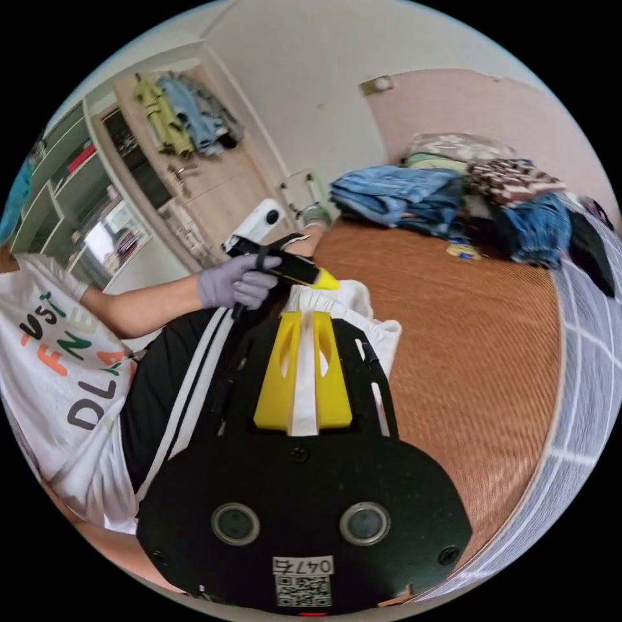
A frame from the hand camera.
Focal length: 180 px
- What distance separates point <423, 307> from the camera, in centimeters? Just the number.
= 26.4
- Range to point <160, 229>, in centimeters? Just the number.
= 79.5
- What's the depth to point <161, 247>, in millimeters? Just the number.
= 852
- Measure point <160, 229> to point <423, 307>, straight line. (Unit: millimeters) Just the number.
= 1328
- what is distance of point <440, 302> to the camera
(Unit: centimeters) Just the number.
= 25.4
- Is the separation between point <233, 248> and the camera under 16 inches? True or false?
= true
